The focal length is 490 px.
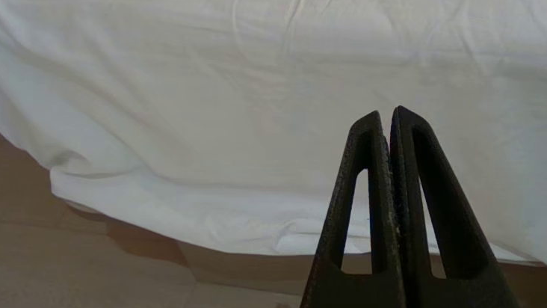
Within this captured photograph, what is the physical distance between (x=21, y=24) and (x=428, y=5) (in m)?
0.366

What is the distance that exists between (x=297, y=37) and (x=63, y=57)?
227 mm

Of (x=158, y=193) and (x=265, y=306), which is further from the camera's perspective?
(x=265, y=306)

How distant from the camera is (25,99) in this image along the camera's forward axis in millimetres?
529

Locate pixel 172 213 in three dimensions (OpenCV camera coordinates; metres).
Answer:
(-0.109, 0.066, 0.562)

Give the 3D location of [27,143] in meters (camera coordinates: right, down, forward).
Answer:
(-0.279, -0.013, 0.607)

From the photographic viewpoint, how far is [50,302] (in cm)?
87.2

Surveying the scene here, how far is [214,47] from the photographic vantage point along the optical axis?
42.1 centimetres

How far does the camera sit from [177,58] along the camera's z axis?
0.440 metres

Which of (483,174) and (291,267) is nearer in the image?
(483,174)

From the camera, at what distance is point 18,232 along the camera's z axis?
38.51 inches

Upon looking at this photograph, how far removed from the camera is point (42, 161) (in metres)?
0.619

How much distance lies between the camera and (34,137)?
57.4 cm

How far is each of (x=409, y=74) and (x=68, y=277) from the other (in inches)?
29.21

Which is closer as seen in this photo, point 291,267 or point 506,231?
point 506,231

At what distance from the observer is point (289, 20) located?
1.281 ft

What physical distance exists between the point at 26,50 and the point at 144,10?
0.444ft

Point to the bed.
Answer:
[239, 261]
